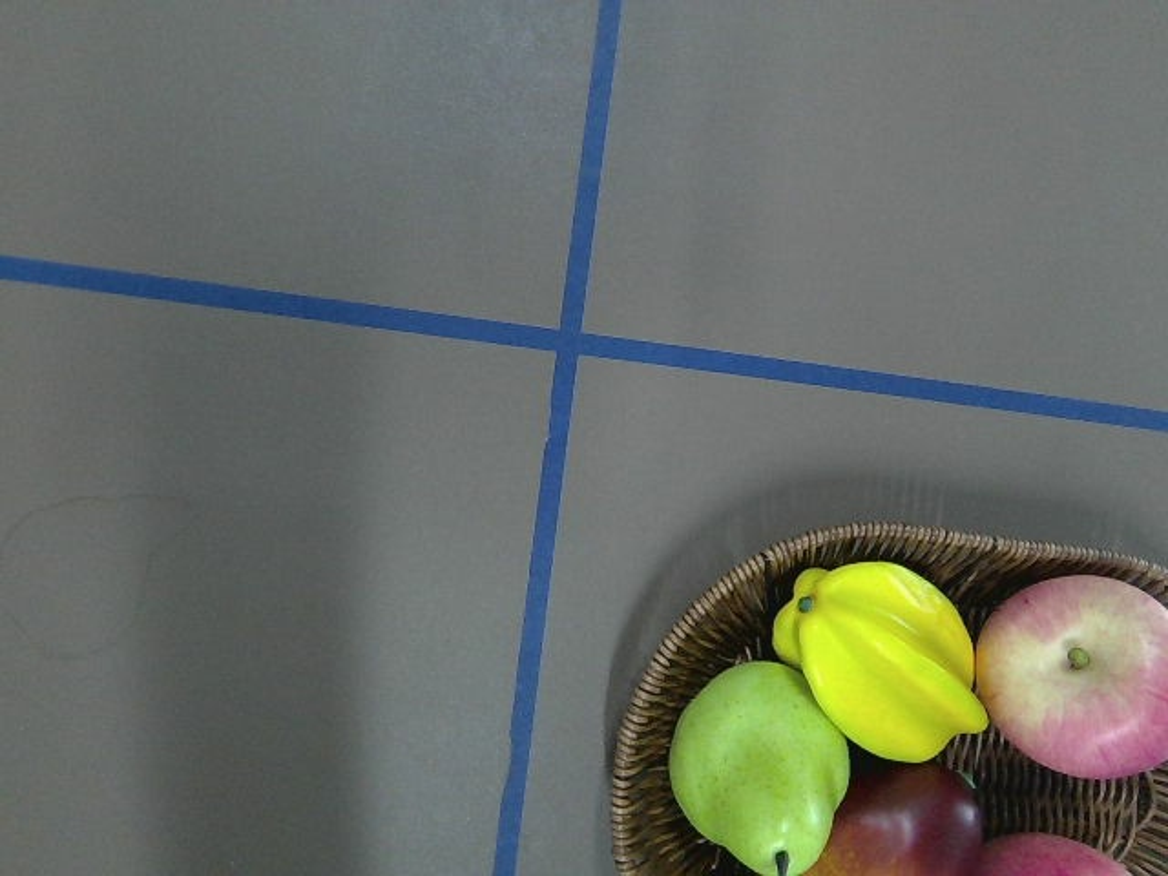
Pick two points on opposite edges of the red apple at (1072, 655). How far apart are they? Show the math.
Real size ≈ 8.0 cm
Edge pixels: (1072, 577), (1072, 774)
Size in pixels = 774 - 577 = 197 px
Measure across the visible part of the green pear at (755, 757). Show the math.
Real size ≈ 6.9 cm
Edge pixels: (685, 708), (833, 811)
Size in pixels = √((833 - 685)² + (811 - 708)²) = 180 px
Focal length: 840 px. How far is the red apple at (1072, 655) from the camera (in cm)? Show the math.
Distance = focal length × real size / size in pixels = 840 × 8.0 / 197 = 34.1 cm
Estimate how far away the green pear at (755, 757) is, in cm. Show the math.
Distance = focal length × real size / size in pixels = 840 × 6.9 / 180 = 32.2 cm
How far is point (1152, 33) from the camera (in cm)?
41.6
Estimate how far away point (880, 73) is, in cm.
39.9
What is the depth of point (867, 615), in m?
0.34
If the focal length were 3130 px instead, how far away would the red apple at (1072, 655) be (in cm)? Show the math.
Distance = focal length × real size / size in pixels = 3130 × 8.0 / 197 = 127.1 cm
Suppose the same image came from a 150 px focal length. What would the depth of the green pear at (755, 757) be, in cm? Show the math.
Distance = focal length × real size / size in pixels = 150 × 6.9 / 180 = 5.8 cm
